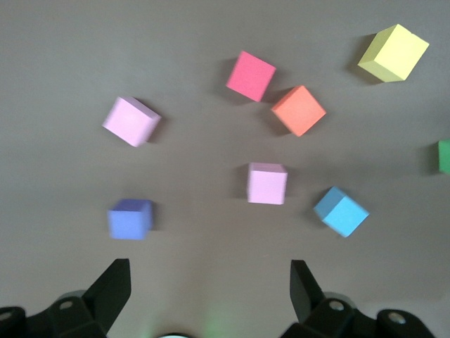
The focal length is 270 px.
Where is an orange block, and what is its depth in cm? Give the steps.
Position in the image: (299, 110)
Edges: (285, 95), (312, 125)
Apparent size = √((312 − 285)² + (125 − 95)²) = 40 px
True size ≈ 6.8 cm
Distance = focal length × true size / apparent size = 270 × 6.8 / 40 = 45.9 cm
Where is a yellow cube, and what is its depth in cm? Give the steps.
Position in the image: (396, 49)
Edges: (373, 41), (413, 67)
Apparent size = √((413 − 373)² + (67 − 41)²) = 48 px
True size ≈ 7.9 cm
Distance = focal length × true size / apparent size = 270 × 7.9 / 48 = 44.4 cm
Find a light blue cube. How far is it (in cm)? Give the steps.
Position in the image: (336, 209)
Edges: (329, 226), (351, 199)
Apparent size = √((351 − 329)² + (226 − 199)²) = 35 px
True size ≈ 6.4 cm
Distance = focal length × true size / apparent size = 270 × 6.4 / 35 = 49.4 cm
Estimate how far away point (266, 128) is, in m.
0.521
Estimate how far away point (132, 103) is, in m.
0.469
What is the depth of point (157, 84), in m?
0.504
